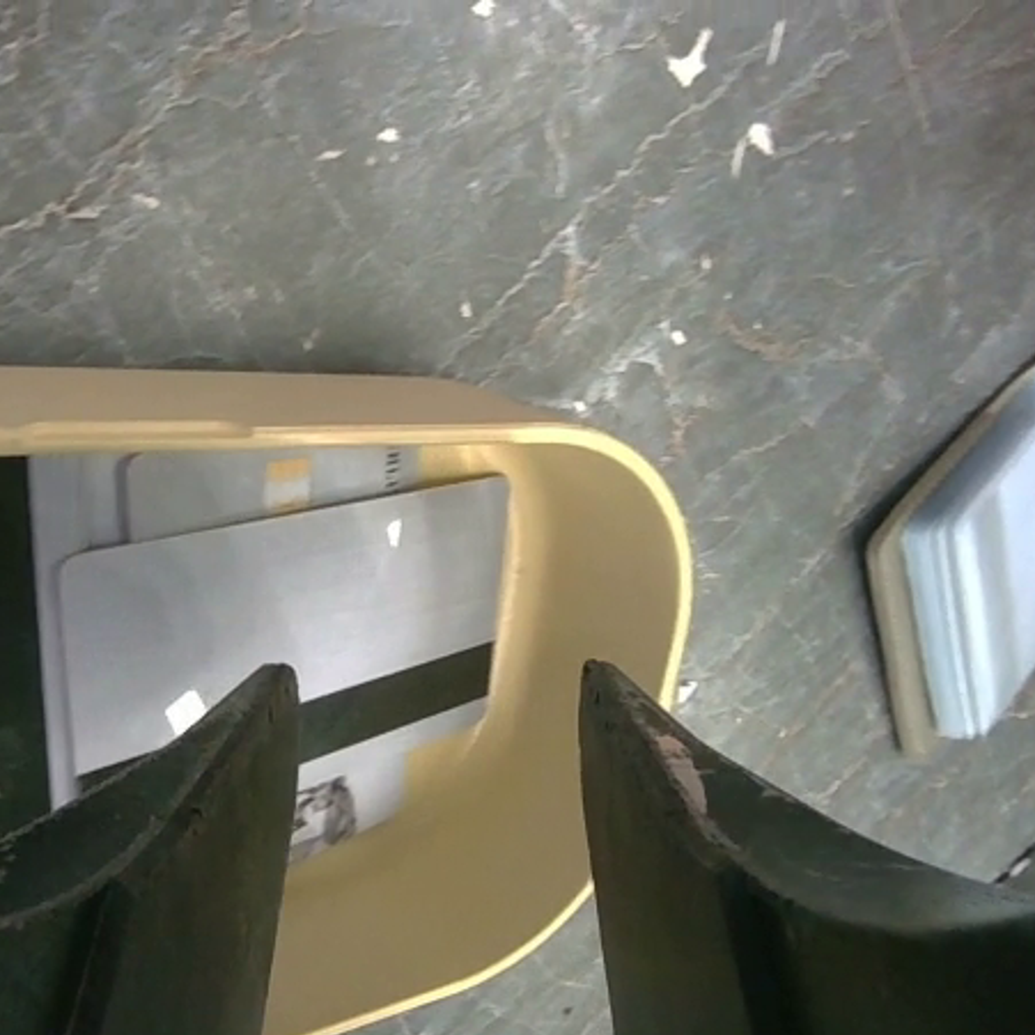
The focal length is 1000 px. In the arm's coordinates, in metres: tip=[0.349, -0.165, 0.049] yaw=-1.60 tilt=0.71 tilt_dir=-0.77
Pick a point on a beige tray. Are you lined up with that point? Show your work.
Beige tray: pixel (427, 900)
Where the gripper would land if lowered straight down: (348, 607)
Offset right in the image ≈ 0.008 m
Offset up in the image ≈ -0.057 m
Image right, in the arm's axes = (cos(yaw), sin(yaw)) = (cos(-1.60), sin(-1.60)) = (-0.029, -1.000)
Image up, in the arm's axes = (-sin(yaw), cos(yaw)) = (1.000, -0.029)
Move = offset right × image right + offset up × image up = 0.008 × (-0.029, -1.000) + (-0.057) × (1.000, -0.029) = (-0.057, -0.006) m
Goal = tip + move = (0.349, -0.165) + (-0.057, -0.006) = (0.292, -0.171) m
Length of the move = √((-0.057)² + (-0.006)²) = 0.057 m
Lined up (within 0.02 m)? 0.057 ≥ 0.02, so no
